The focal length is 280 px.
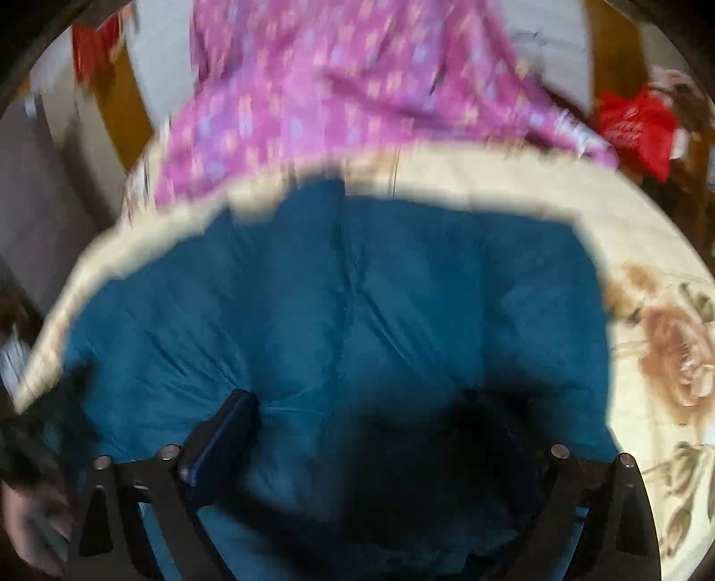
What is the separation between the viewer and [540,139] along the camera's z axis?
48.1 centimetres

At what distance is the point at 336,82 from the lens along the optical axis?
548 millimetres

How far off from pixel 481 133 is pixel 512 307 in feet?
2.13

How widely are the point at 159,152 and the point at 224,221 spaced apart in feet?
2.54

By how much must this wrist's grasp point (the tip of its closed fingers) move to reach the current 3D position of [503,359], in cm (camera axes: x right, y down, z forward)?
(7.6, -1.4, 0.3)

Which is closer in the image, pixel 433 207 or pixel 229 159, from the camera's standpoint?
pixel 433 207

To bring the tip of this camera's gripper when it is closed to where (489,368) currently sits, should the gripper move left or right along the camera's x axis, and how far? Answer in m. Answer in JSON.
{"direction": "right", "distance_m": 0.068}

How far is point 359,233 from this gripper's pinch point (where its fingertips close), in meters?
0.14

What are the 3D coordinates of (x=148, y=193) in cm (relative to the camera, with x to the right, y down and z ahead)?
(-73.6, -43.1, 67.3)

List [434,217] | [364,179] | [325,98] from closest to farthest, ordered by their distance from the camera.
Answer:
[434,217] → [364,179] → [325,98]

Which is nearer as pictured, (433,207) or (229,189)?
(433,207)

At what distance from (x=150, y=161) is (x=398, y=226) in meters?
1.00

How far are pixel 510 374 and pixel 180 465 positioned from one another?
0.15m

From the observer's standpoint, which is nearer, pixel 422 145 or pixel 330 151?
pixel 422 145

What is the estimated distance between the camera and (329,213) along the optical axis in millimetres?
248

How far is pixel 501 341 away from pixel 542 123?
28.31 inches

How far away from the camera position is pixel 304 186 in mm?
283

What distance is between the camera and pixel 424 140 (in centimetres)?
58.9

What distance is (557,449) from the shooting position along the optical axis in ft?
0.20

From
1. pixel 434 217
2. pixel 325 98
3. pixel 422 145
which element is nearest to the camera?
pixel 434 217

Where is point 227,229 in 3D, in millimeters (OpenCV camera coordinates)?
(-154, -103, 282)

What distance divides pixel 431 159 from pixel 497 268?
0.33 meters

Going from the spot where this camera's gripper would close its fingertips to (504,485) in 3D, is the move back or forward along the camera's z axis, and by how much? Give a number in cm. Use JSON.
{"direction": "back", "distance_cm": 5.4}

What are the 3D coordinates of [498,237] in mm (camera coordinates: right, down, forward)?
(107, -63, 189)

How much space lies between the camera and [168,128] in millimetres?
665

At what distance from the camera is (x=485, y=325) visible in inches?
5.95

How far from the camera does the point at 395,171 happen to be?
1.238 ft
